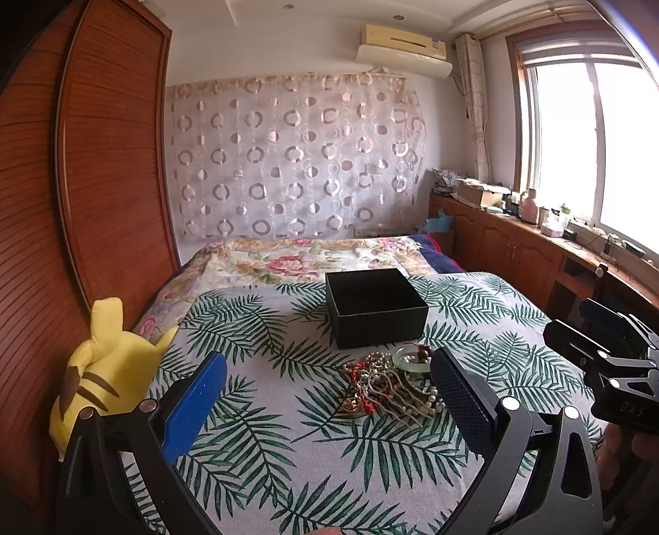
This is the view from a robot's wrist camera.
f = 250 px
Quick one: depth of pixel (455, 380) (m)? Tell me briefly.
In this image, the depth of pixel (455, 380) is roughly 0.084 m.

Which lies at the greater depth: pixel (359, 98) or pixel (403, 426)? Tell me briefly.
Of pixel (359, 98) and pixel (403, 426), the one sitting further away is pixel (359, 98).

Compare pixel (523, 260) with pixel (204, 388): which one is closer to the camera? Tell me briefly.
Of pixel (523, 260) and pixel (204, 388), nearest the camera position is pixel (204, 388).

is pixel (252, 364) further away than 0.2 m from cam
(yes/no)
yes

